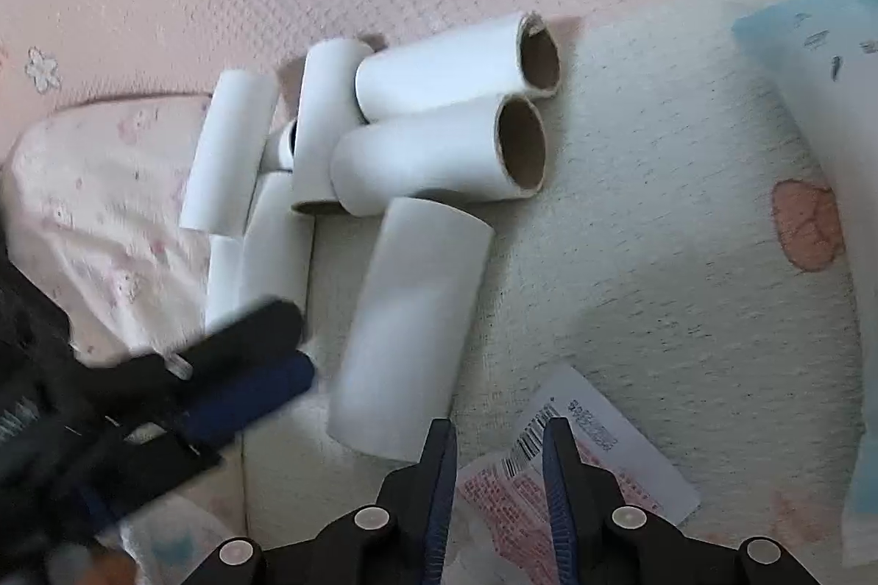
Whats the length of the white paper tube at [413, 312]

4.1 inches

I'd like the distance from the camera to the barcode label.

6.2 inches

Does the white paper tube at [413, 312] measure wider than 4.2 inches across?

no

